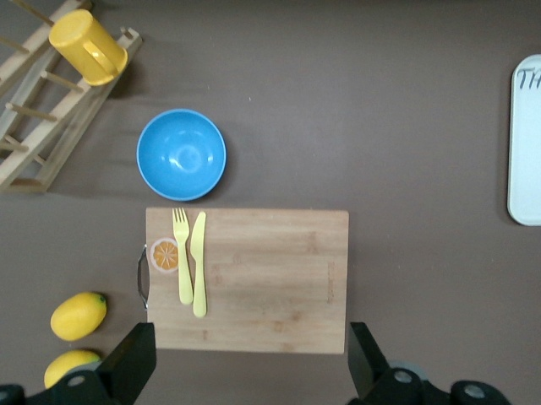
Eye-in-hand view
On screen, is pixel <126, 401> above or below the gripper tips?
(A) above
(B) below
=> B
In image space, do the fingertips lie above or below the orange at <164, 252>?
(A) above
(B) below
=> B
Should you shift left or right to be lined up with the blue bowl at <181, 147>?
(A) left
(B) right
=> A
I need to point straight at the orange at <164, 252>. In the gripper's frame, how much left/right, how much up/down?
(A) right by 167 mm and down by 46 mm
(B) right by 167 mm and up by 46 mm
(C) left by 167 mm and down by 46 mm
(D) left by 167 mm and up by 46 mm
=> C
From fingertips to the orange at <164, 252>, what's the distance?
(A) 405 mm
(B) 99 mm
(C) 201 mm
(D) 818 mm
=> A
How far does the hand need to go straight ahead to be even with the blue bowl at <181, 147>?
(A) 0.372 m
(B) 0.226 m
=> A
